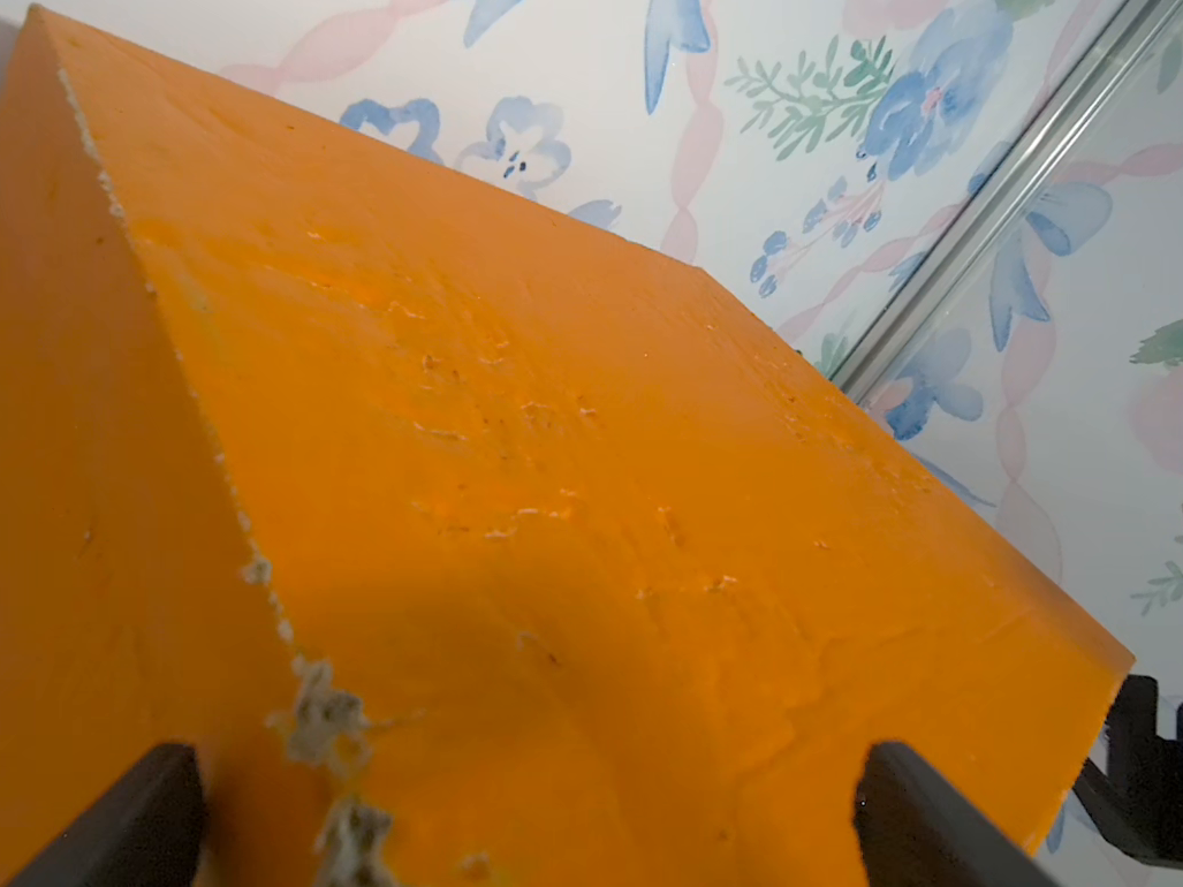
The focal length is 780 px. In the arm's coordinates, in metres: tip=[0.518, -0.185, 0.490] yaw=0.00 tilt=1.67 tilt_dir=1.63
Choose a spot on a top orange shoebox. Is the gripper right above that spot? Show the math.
Top orange shoebox: pixel (523, 467)
Going straight down, the gripper lands at: (533, 779)
Error right in the picture: about -0.005 m
Error up in the picture: about 0.063 m
Picture right, in the arm's axes = (cos(yaw), sin(yaw)) = (cos(0.00), sin(0.00)) = (1.000, 0.000)
Picture up, in the arm's axes = (-sin(yaw), cos(yaw)) = (0.000, 1.000)
Move = error right * picture right + error up * picture up = -0.005 * (1.000, 0.000) + 0.063 * (0.000, 1.000) = (-0.005, 0.063) m
New position = tip + move = (0.518, -0.185) + (-0.005, 0.063) = (0.513, -0.122) m
Distance to move = sqrt((-0.005)^2 + 0.063^2) = 0.063 m
Lined up (within 0.02 m)? 0.063 >= 0.02, so no
